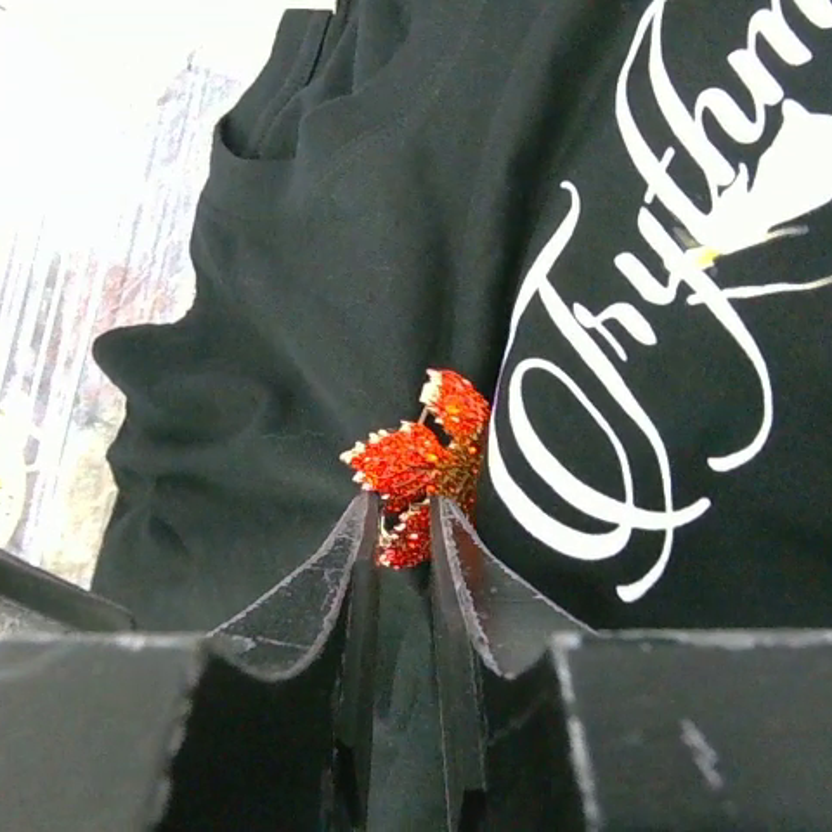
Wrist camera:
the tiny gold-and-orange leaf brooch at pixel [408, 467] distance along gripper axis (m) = 0.016
